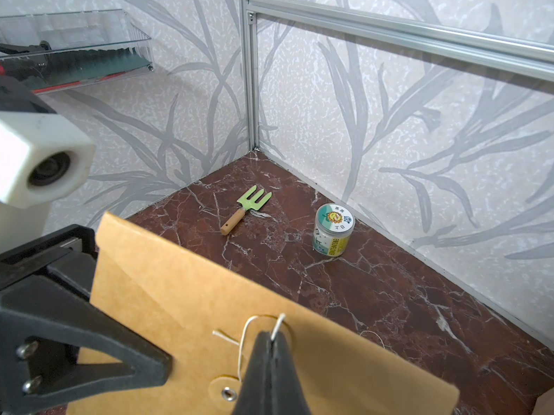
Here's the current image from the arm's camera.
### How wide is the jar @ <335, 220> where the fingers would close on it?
About 76mm, judging by the image.

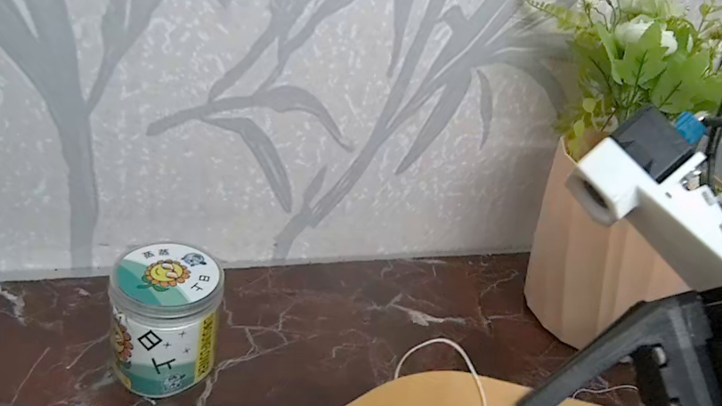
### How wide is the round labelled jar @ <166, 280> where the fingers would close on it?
About 74mm, judging by the image.

